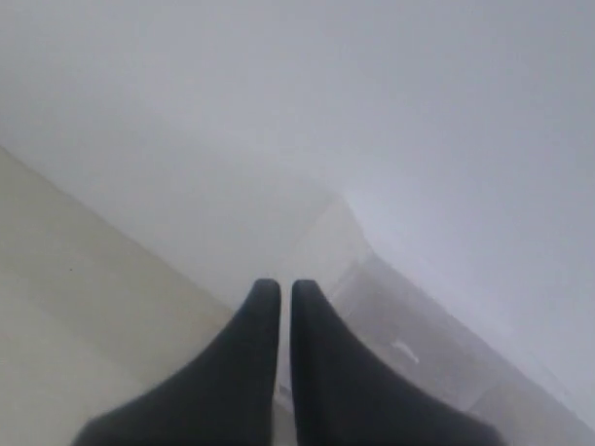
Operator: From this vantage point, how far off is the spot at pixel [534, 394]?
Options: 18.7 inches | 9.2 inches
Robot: 18.7 inches
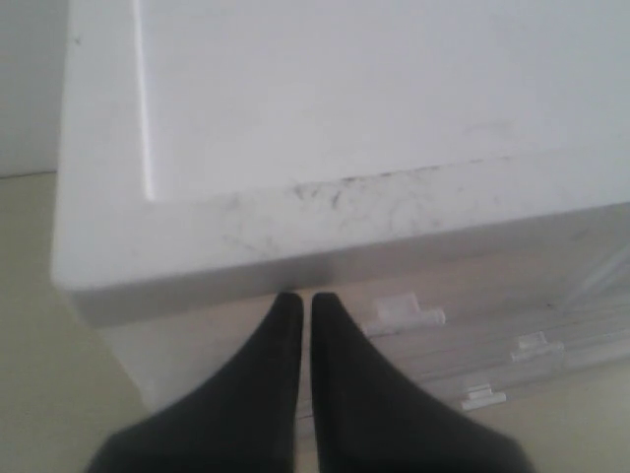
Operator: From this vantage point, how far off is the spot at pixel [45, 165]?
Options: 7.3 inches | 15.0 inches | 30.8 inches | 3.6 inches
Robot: 15.0 inches
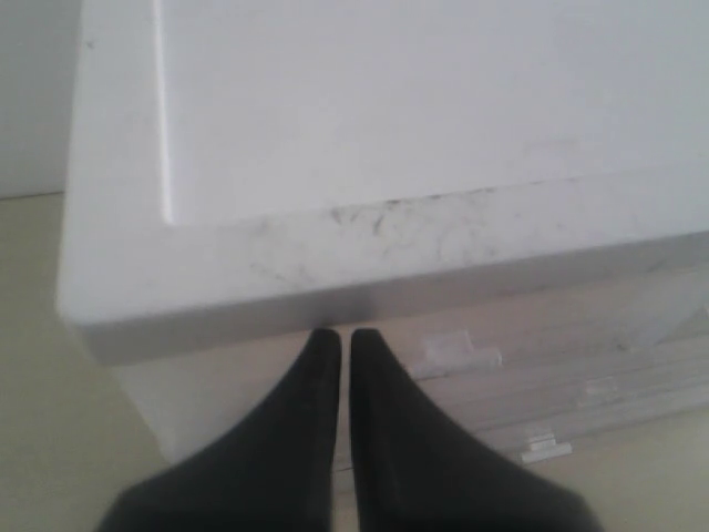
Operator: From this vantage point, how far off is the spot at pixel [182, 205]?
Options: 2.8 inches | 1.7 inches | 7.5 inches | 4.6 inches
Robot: 4.6 inches
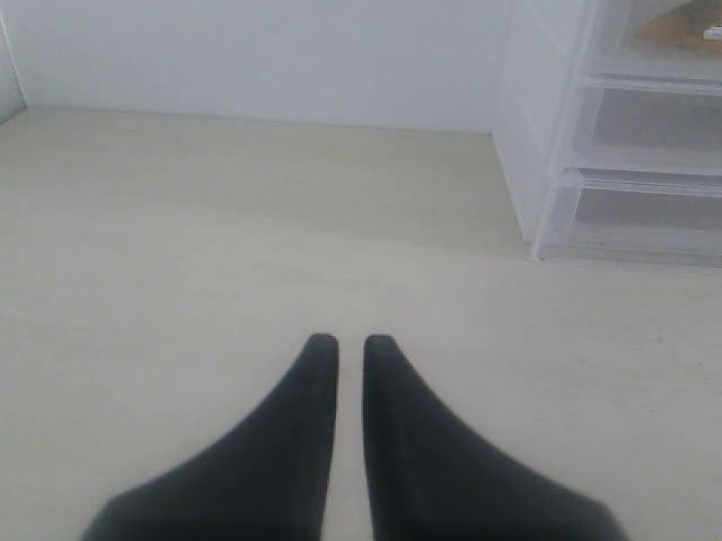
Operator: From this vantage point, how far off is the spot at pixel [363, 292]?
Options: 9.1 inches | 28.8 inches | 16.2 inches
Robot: 16.2 inches
